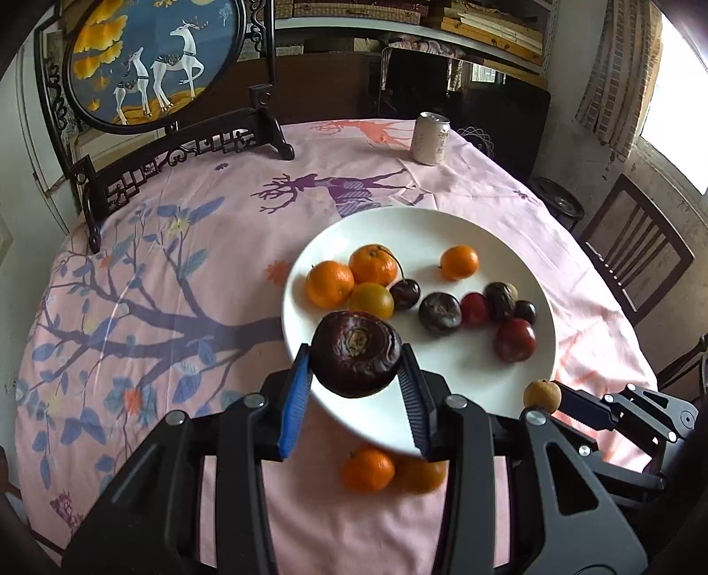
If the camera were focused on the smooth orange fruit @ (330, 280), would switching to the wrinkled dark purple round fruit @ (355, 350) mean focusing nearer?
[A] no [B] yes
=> [B]
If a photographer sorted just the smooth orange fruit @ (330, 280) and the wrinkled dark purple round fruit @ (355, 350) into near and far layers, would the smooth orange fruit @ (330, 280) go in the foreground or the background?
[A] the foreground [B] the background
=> [B]
